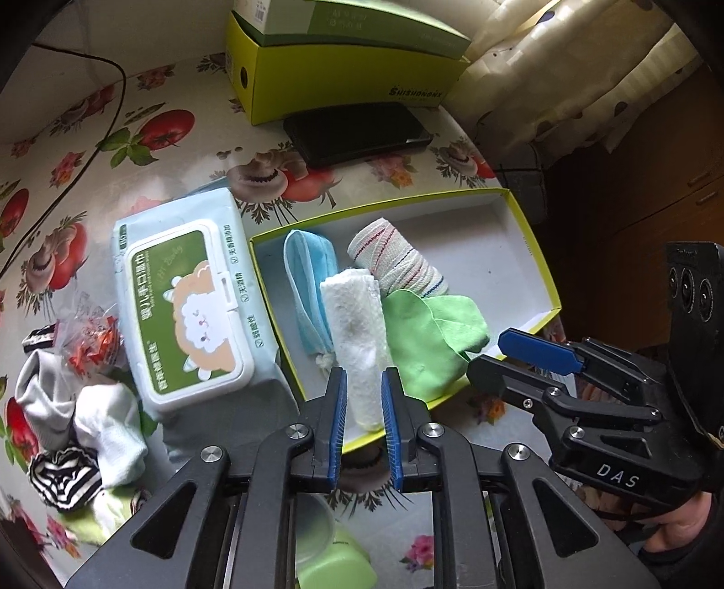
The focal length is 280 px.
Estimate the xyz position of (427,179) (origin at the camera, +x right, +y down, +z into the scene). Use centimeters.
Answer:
(7.2, -12.7, 28.6)

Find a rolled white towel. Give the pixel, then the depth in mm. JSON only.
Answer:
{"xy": [355, 318], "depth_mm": 167}

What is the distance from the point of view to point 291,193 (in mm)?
230

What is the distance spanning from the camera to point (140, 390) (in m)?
0.106

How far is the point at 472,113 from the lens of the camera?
0.343 metres

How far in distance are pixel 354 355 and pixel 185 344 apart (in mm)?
96

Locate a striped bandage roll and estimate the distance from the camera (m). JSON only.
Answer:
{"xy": [391, 254], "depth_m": 0.190}

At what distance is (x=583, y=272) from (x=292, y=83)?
39.21 inches

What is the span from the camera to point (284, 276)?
20.0 cm

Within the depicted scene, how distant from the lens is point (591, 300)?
74.1cm

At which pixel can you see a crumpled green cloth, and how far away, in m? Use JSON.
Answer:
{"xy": [426, 336], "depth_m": 0.186}

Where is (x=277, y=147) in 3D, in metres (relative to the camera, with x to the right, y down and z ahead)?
(-0.082, -0.145, 0.240)

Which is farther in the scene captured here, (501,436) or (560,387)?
(501,436)

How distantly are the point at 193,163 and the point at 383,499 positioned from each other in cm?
34.0

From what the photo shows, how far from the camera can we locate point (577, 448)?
6.6 centimetres

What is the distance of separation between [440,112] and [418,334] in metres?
0.340

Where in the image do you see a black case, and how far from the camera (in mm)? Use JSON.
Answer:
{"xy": [359, 130], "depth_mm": 264}

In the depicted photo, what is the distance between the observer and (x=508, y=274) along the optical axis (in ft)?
0.924

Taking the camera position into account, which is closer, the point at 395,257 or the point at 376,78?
the point at 395,257

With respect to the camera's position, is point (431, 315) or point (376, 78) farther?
point (376, 78)

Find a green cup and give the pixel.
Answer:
(335, 555)

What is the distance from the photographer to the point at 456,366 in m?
0.175

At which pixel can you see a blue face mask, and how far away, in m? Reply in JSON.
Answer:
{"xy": [303, 282], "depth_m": 0.173}
